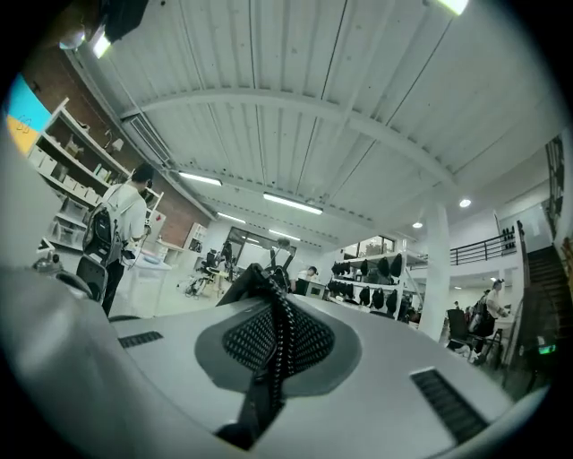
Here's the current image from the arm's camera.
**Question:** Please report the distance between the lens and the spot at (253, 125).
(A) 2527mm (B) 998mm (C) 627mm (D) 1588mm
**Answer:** D

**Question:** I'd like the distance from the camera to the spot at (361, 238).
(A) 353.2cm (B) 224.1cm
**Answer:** A

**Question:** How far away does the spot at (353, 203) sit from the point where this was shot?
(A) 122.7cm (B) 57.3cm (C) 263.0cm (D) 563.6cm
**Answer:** C

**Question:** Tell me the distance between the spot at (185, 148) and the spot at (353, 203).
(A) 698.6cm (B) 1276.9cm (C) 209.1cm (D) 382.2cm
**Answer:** D

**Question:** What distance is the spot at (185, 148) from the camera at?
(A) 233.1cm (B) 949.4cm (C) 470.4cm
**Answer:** A

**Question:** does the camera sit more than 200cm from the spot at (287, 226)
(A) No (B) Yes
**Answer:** B

